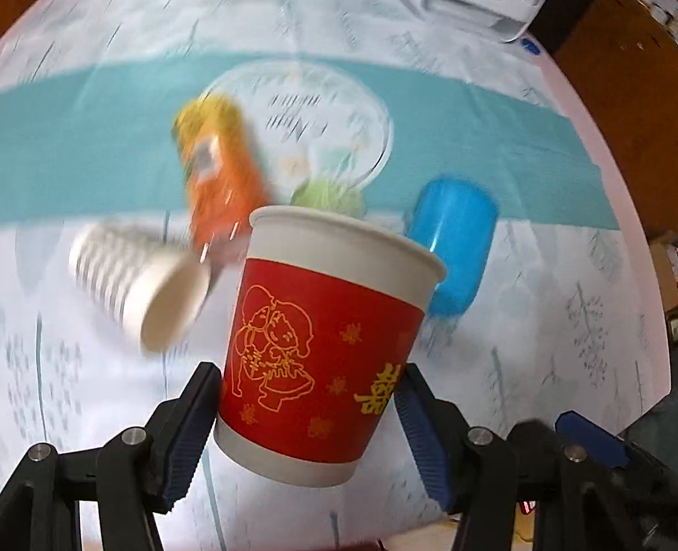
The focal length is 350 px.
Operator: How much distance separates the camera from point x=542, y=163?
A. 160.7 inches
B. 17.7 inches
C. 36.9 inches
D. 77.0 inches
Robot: B
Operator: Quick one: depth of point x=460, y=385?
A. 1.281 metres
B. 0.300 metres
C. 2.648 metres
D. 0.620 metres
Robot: B
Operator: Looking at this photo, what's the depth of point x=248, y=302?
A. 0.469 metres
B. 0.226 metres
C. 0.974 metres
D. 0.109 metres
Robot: D
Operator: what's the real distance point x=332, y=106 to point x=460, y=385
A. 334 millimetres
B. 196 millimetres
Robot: A
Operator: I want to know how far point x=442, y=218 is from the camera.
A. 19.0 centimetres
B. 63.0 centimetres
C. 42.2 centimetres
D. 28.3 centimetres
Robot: D
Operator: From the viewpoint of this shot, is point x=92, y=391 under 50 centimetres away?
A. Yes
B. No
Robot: A
